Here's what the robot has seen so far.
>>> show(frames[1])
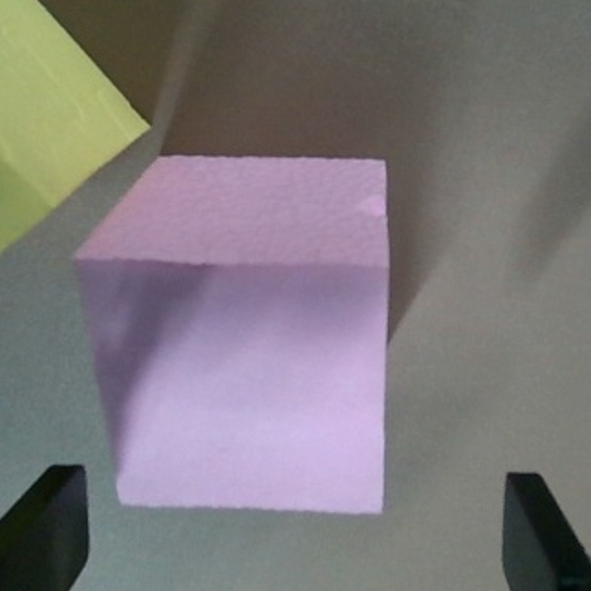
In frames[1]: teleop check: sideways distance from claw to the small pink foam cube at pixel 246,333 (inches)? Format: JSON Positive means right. {"right_in": -0.3}
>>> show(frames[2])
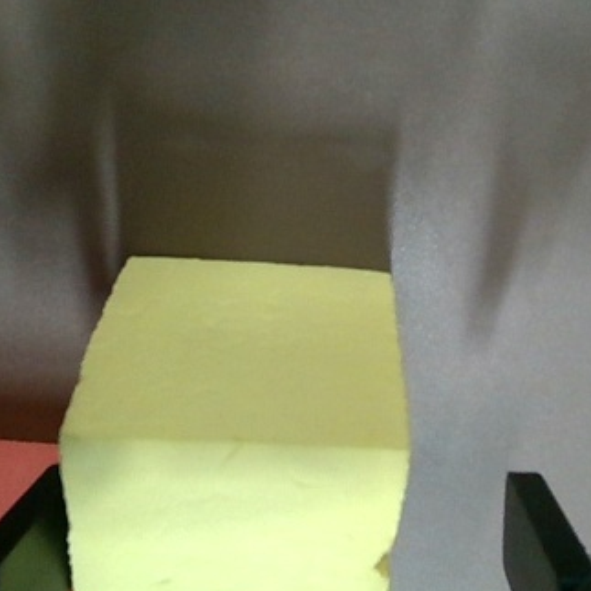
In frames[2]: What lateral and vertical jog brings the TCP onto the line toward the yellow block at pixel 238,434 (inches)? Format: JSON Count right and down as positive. {"right_in": -0.3, "down_in": -1.3}
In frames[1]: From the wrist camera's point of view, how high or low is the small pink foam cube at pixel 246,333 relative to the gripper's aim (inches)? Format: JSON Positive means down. {"down_in": -1.9}
